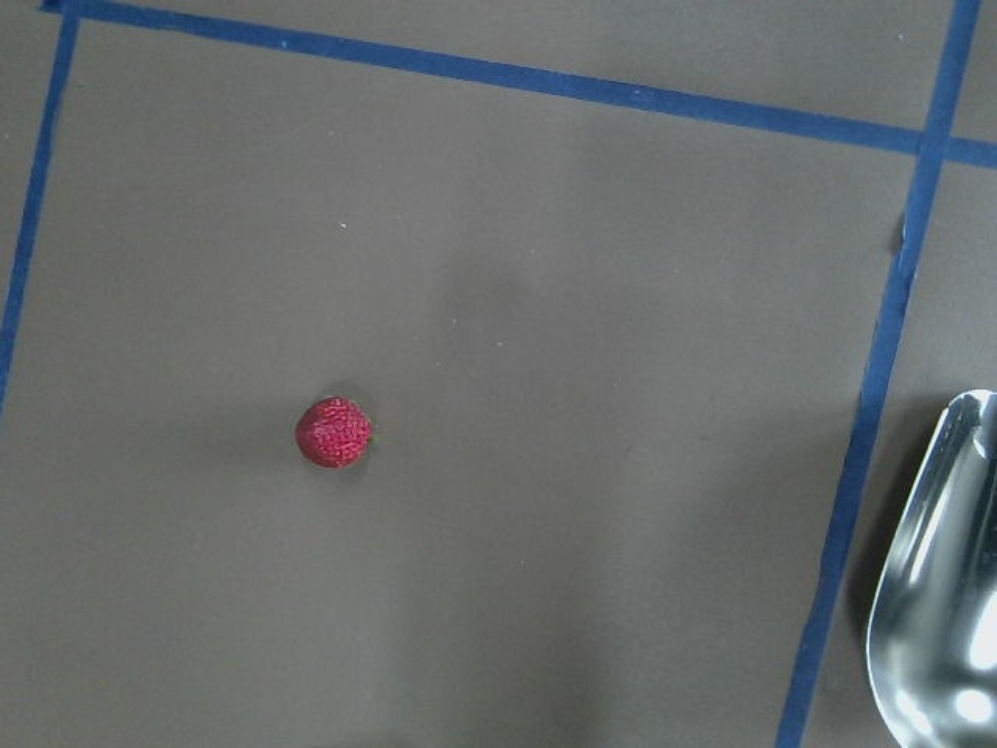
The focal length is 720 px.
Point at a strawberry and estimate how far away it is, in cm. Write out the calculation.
Location: (334, 429)
Edges: (317, 464), (349, 401)
Size in pixels = sqrt((349 - 317)**2 + (464 - 401)**2) = 71 px
Actual size ~ 3.0 cm
Distance from the camera = focal length * actual size / size in pixels = 720 * 3.0 / 71 = 30.4 cm
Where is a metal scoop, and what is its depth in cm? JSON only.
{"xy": [932, 624], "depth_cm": 27.7}
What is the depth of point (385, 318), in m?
0.328
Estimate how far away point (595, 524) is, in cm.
31.5
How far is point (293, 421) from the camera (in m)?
0.336
